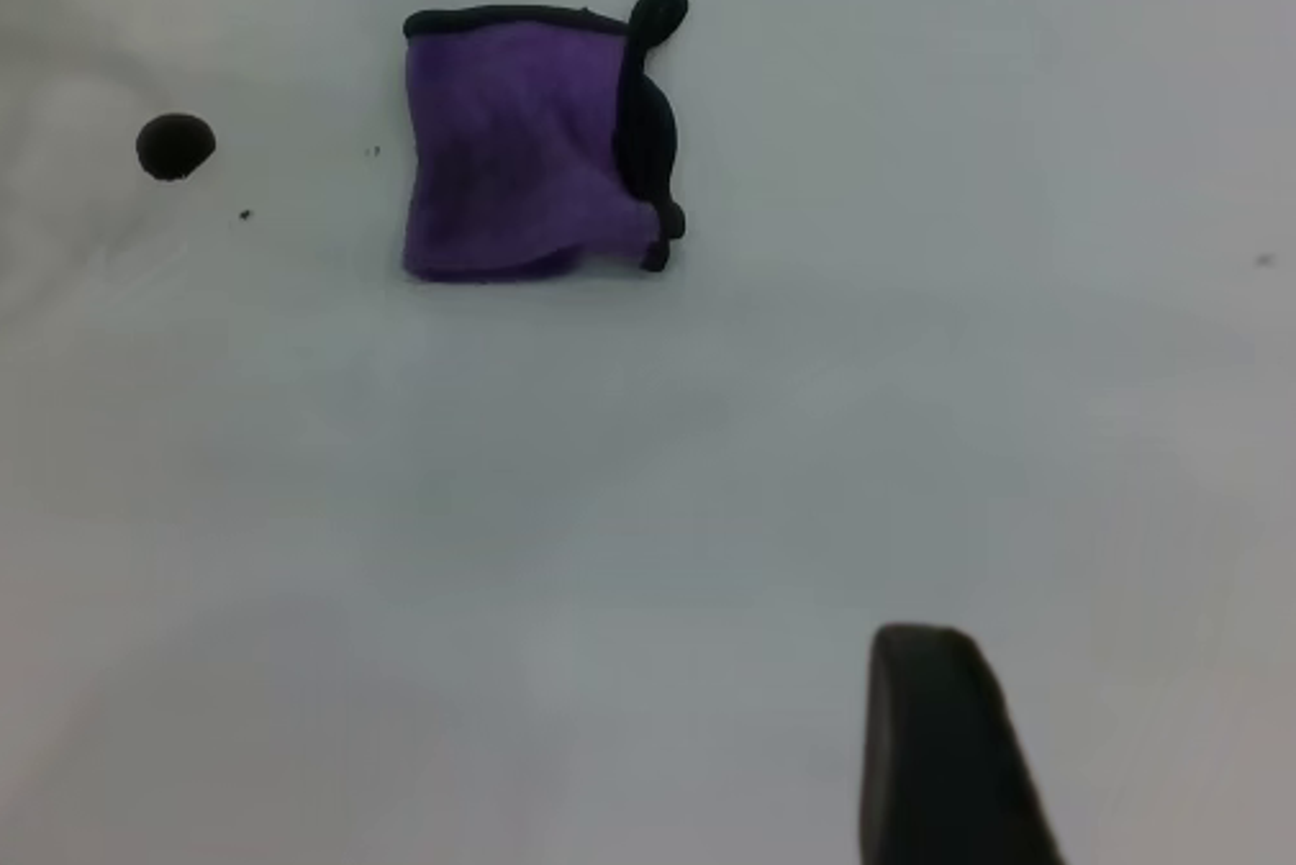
Measured across, the stain located at (178, 139) comes to 2.8 cm.
From the lens, the stain located at (178, 139) is about 60.4 cm away.
